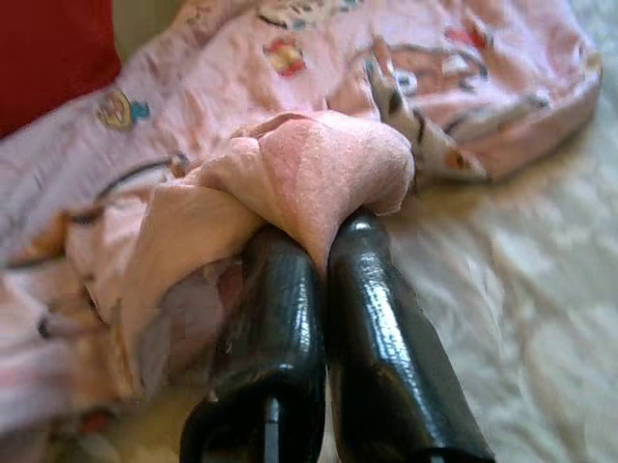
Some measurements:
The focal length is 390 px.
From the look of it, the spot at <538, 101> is 399 mm from the camera.
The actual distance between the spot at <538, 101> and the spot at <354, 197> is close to 409 mm.
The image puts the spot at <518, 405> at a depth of 265 mm.
